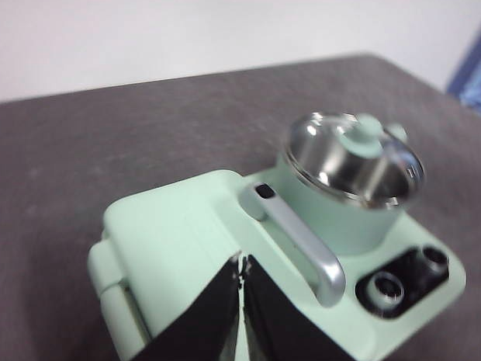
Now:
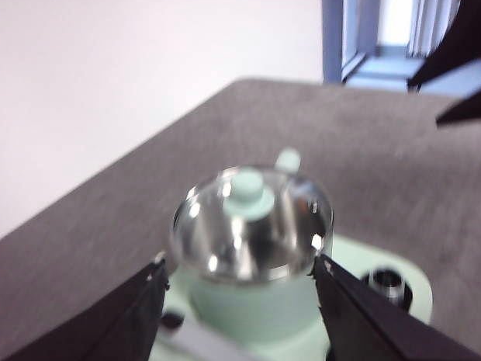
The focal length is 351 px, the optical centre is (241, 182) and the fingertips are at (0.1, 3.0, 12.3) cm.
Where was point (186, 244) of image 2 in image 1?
[293, 149]
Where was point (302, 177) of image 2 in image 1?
[409, 147]
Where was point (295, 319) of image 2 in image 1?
[350, 242]
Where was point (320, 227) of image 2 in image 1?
[402, 192]
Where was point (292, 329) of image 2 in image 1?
[344, 248]
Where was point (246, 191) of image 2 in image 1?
[363, 132]
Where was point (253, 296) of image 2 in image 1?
[330, 203]
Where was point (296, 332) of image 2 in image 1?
[346, 253]
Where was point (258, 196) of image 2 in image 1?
[371, 140]
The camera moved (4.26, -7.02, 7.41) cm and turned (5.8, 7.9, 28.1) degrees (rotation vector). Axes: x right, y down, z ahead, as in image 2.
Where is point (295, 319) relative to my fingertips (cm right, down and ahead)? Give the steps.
In image 1: (350, 242)
Lens distortion: small
Without the rotation = (350, 242) rotated by (-5.8, -7.9, -28.1) degrees = (325, 229)
Disparity in y = 229 - 319 = -90 px
Pixels from centre = 229 - 182 = 47 px
Depth = (focal length · move down - pixels from centre · move ahead) / disparity = (351 · (-7.02) - 47 · 7.41) / (-90) = (-2464.02 - 348.27) / (-90) = -2812.29 / (-90) = 31.2 cm
Right of the camera = (x - centre x) · depth / focal length = (295 - 241) · 31.2 / 351 = 4.8 cm
Down from the camera = (y - centre y) · depth / focal length = (319 - 182) · 31.2 / 351 = 12.2 cm
From the fingertips = (right, down, depth) - fingertips = (4.8, 12.2, 31.2) - (0.1, 3.0, 12.3) = (4.7, 9.2, 18.9) cm
Would closing now pinch that exact spot? no
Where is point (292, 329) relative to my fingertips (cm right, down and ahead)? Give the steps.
In image 1: (344, 248)
Lens distortion: small
Without the rotation = (344, 248) rotated by (-5.8, -7.9, -28.1) degrees = (323, 237)
Disparity in y = 237 - 329 = -92 px
Pixels from centre = 237 - 182 = 55 px
Depth = (focal length · move down - pixels from centre · move ahead) / disparity = (351 · (-7.02) - 55 · 7.41) / (-92) = (-2464.02 - 407.55) / (-92) = -2871.57 / (-92) = 31.2 cm
Right of the camera = (x - centre x) · depth / focal length = (292 - 241) · 31.2 / 351 = 4.5 cm
Down from the camera = (y - centre y) · depth / focal length = (329 - 182) · 31.2 / 351 = 13.1 cm
From the fingertips = (right, down, depth) - fingertips = (4.5, 13.1, 31.2) - (0.1, 3.0, 12.3) = (4.4, 10.1, 18.9) cm
Would closing now pinch that exact spot? no
